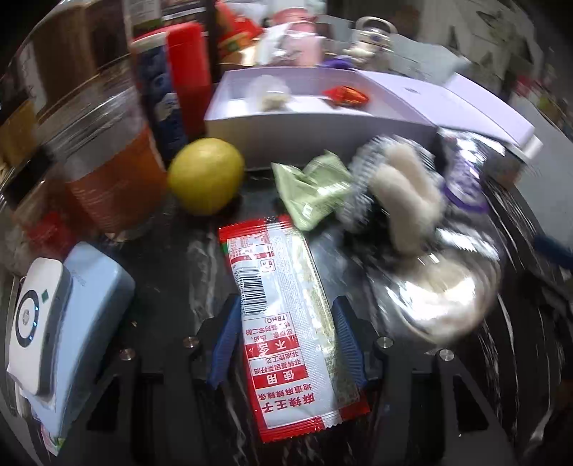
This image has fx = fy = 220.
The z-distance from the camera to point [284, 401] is 86 millimeters.
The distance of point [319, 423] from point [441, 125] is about 274 millimeters.
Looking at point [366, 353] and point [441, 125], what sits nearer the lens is point [366, 353].
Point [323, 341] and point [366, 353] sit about 37 millimeters from each other.
